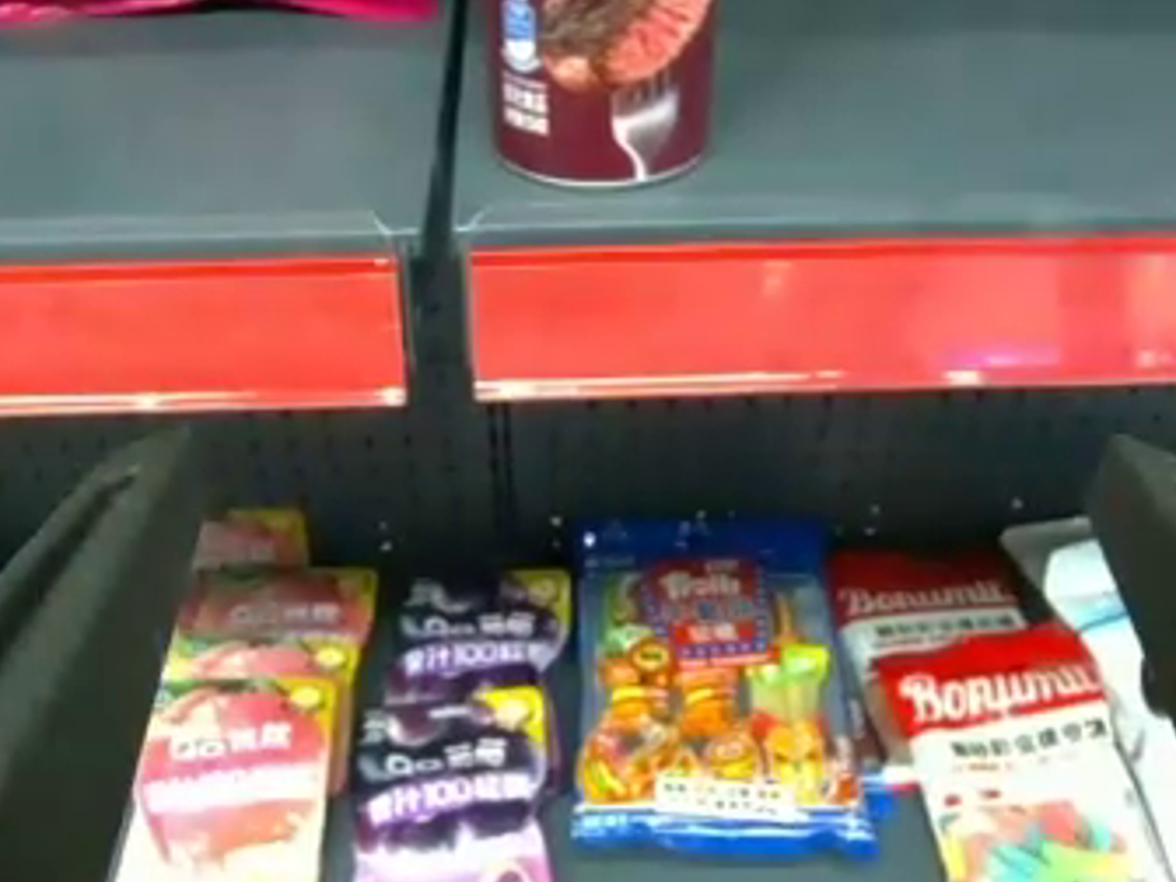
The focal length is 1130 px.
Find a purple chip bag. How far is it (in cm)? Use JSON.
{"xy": [449, 771], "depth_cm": 63.8}
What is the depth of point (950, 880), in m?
0.602
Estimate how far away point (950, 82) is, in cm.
36.9
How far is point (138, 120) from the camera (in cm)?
35.4
